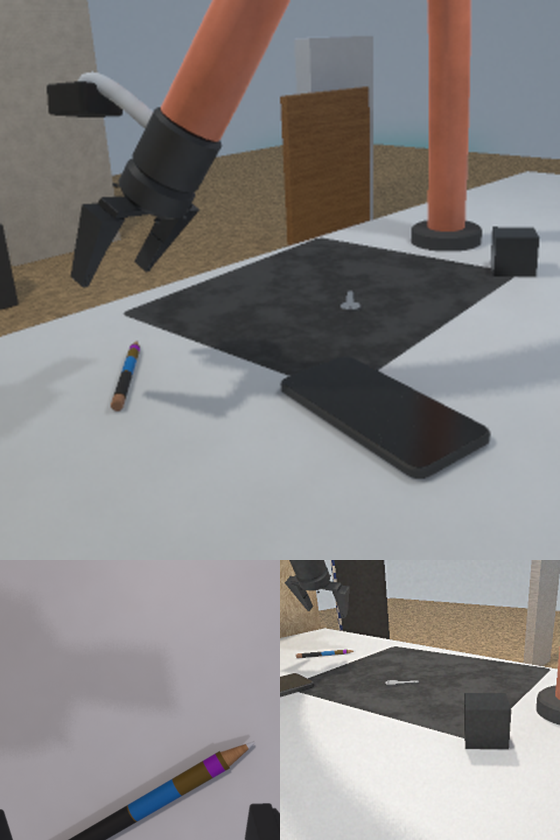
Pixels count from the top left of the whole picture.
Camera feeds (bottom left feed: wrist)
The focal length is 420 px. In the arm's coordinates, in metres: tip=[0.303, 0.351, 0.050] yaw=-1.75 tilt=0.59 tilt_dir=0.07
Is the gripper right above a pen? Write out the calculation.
Pen: at (145, 805)
Going straight down, the gripper lands at: (165, 785)
Error right in the picture: about -0.010 m
Error up in the picture: about -0.009 m
Picture right, in the arm's axes = (cos(yaw), sin(yaw)) = (cos(-1.75), sin(-1.75)) = (-0.178, -0.984)
Picture up, in the arm's axes = (-sin(yaw), cos(yaw)) = (0.984, -0.178)
Move = error right * picture right + error up * picture up = -0.010 * (-0.178, -0.984) + (-0.009) * (0.984, -0.178) = (-0.007, 0.011) m
New position = tip + move = (0.303, 0.351) + (-0.007, 0.011) = (0.296, 0.362) m
Distance to move = sqrt((-0.007)^2 + 0.011^2) = 0.013 m
Lined up (within 0.02 m)? 0.013 < 0.02, so yes
